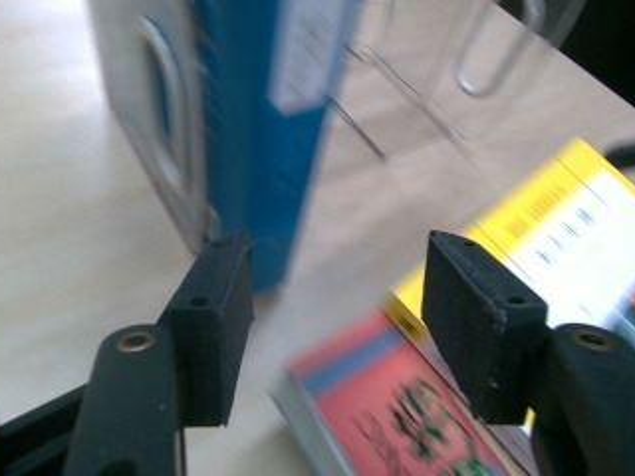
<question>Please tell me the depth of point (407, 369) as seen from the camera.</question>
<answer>approx. 166 millimetres</answer>
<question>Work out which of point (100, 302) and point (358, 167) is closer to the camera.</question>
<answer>point (100, 302)</answer>
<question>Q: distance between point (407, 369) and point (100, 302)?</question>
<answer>approx. 146 millimetres</answer>
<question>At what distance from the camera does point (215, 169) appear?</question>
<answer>approx. 157 millimetres</answer>
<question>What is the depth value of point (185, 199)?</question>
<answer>approx. 200 millimetres</answer>
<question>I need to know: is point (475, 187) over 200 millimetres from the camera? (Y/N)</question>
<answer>Y</answer>
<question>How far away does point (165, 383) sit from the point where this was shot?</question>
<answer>approx. 61 millimetres</answer>
